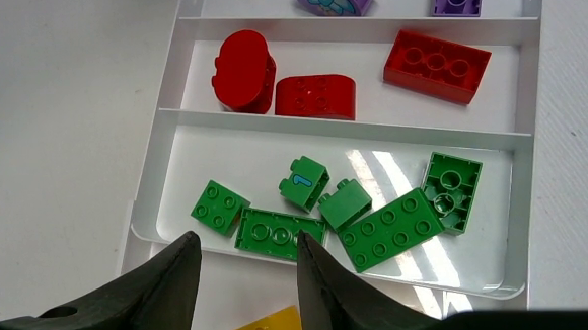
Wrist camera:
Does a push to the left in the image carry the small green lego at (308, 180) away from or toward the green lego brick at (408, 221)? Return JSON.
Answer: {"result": "away from"}
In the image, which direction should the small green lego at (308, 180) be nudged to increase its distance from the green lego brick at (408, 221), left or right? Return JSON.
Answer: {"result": "left"}
